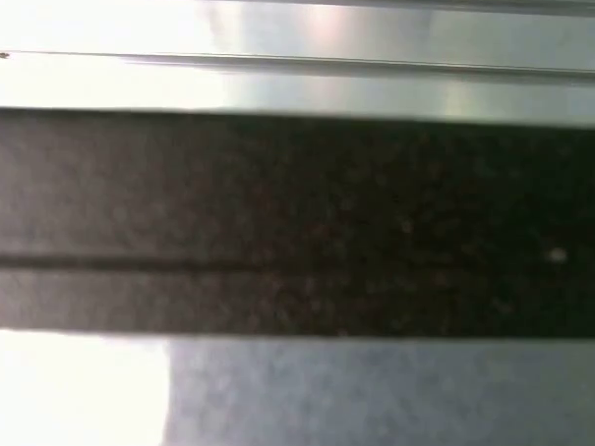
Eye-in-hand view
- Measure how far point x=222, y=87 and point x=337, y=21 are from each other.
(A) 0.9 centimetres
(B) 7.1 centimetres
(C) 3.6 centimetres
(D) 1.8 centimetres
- B
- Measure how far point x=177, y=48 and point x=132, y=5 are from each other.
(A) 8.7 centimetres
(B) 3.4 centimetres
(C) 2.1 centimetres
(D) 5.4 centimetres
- B
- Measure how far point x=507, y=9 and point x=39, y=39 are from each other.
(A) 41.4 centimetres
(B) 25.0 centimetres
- B
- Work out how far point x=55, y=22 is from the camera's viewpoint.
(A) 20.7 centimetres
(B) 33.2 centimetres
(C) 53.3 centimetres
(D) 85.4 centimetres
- A
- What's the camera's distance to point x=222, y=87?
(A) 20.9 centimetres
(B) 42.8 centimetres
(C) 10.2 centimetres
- A
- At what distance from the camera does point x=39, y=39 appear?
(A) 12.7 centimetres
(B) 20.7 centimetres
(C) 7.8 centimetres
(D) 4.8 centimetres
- B
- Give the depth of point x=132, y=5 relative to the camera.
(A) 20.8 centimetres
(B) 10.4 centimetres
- A
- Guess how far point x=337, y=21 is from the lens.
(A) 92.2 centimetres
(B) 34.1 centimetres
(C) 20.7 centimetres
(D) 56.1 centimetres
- C
